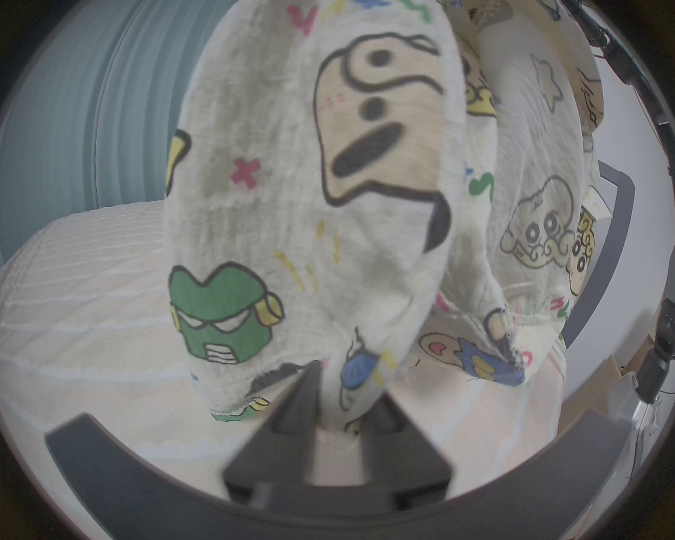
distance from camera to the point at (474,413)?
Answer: 13.4 centimetres
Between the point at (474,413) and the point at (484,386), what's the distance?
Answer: 4.2 centimetres
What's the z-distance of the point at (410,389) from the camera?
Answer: 15.0 centimetres
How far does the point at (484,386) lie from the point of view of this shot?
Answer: 15.9 centimetres
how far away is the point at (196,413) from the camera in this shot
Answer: 10.3 centimetres
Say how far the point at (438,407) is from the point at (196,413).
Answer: 22.3 centimetres
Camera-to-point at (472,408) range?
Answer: 13.9 centimetres
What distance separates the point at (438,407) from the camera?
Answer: 14.1 centimetres
